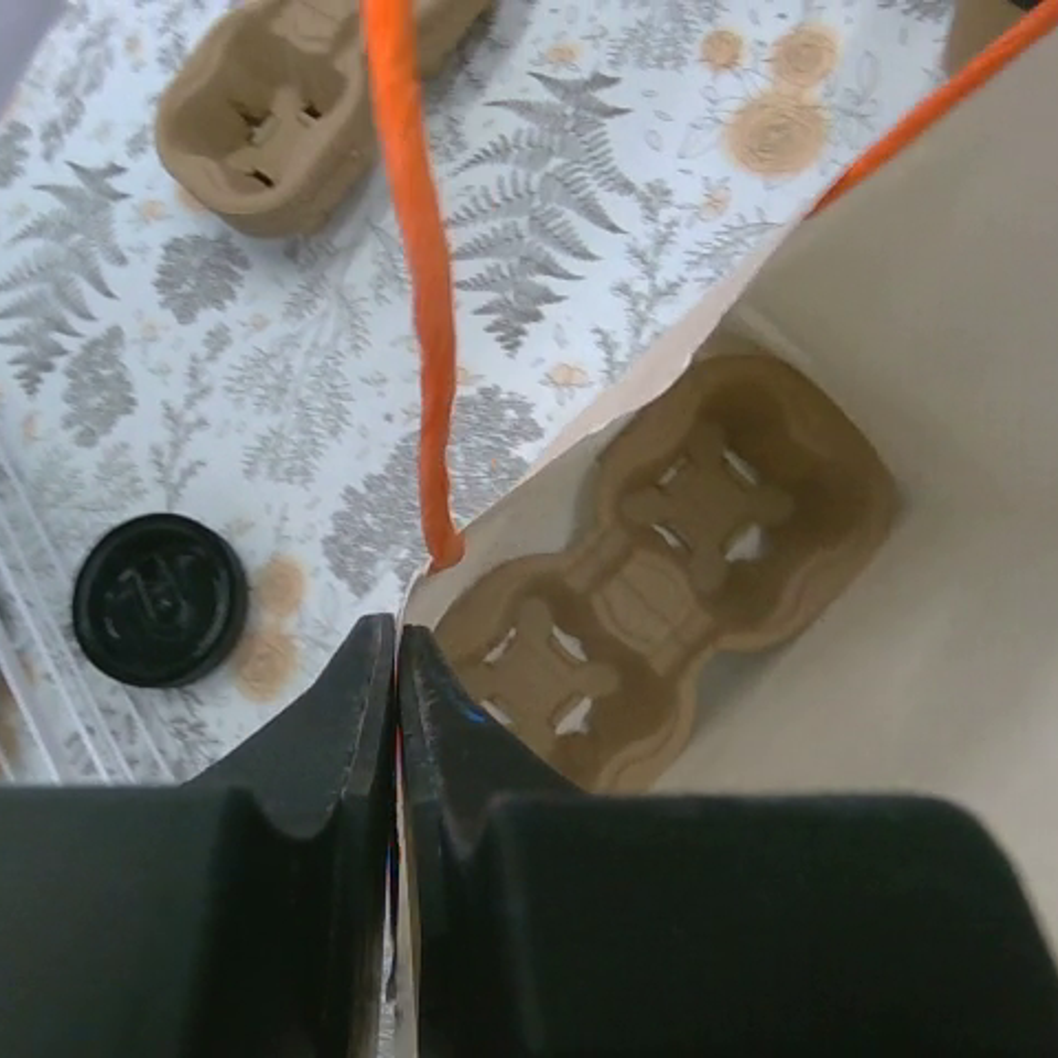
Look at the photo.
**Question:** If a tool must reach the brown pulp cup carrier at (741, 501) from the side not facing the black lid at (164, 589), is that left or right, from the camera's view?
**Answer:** right

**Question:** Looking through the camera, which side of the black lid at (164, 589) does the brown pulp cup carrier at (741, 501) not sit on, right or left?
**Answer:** left

